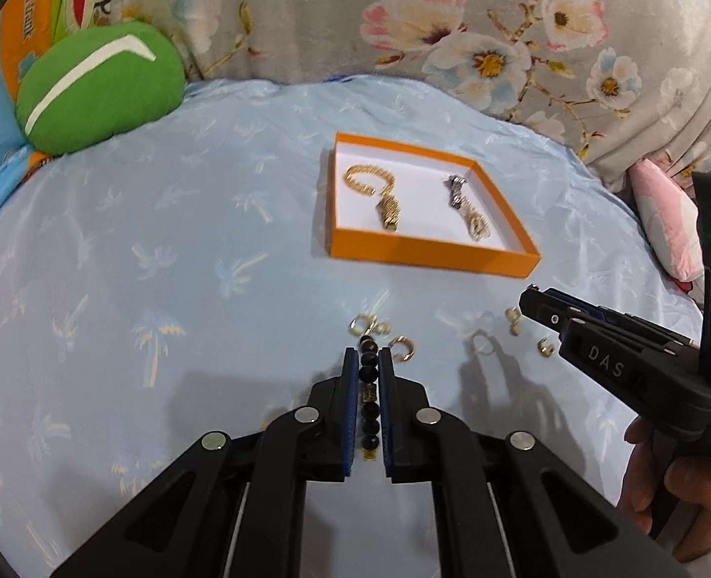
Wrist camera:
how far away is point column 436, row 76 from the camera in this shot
0.487m
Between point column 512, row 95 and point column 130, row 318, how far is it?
0.736m
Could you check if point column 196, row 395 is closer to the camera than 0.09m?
no
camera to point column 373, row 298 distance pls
0.233m
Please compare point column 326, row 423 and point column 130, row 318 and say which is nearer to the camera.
point column 326, row 423
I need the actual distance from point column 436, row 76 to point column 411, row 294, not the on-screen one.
0.508m
